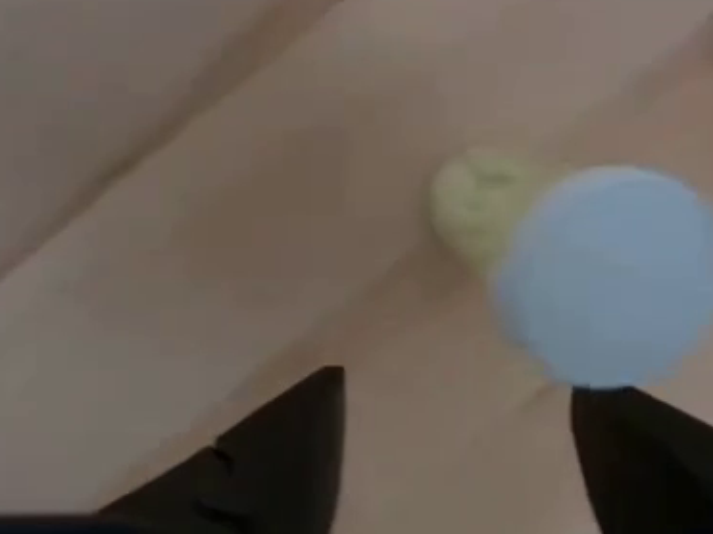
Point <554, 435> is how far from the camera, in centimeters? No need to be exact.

16 centimeters

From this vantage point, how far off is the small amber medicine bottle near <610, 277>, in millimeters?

70 millimeters

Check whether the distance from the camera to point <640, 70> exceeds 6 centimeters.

yes

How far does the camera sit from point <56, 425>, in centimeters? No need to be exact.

14 centimeters

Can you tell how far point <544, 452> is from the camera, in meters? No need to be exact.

0.17 meters

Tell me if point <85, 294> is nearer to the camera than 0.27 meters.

yes

